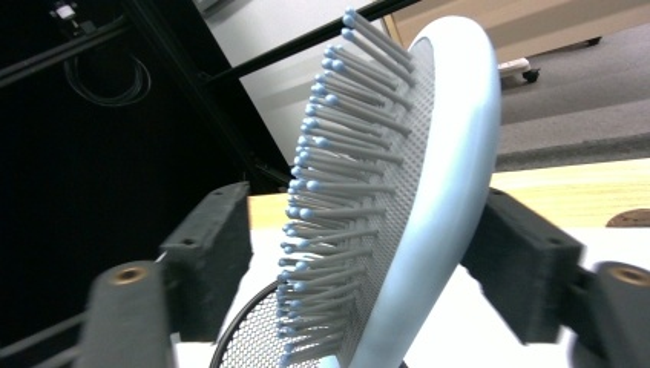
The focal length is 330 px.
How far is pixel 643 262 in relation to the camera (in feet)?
0.66

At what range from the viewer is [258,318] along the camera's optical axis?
0.599 ft

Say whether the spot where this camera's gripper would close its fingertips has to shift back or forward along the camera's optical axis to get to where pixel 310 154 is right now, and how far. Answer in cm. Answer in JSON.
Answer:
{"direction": "back", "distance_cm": 3.4}

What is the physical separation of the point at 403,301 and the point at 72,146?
1403 mm

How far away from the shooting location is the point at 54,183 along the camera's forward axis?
110.5cm

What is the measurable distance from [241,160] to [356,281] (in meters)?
1.48

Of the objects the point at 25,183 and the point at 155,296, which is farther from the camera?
the point at 25,183

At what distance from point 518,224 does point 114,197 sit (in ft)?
4.68

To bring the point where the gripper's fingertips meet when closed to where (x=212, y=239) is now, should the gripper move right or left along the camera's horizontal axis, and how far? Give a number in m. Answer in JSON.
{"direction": "left", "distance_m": 0.034}

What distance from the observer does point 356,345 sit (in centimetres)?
7.8

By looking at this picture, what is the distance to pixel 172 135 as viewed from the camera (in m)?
1.38

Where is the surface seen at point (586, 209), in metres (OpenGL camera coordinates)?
(0.212, -0.021, -0.268)

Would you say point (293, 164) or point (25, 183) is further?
point (293, 164)

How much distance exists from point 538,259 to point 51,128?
4.652ft

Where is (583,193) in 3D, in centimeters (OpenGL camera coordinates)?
(22.0, -0.9, -28.1)

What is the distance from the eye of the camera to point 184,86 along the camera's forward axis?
1.34m

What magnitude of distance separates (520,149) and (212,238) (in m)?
1.41

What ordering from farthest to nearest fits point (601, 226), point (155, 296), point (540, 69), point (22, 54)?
point (540, 69), point (22, 54), point (601, 226), point (155, 296)

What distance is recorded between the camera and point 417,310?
0.224 feet

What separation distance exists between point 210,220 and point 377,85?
5.1cm

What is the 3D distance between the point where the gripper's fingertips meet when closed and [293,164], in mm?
1715

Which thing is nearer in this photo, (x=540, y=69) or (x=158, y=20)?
(x=158, y=20)

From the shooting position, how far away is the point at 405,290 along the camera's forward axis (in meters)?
0.07

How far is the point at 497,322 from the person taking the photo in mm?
212

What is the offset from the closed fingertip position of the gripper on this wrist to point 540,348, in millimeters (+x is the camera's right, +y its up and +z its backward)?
(116, -89, -78)

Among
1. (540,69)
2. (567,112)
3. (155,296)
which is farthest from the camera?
(540,69)

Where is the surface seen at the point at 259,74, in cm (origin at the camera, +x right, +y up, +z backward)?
(-29.7, 50.3, -153.1)
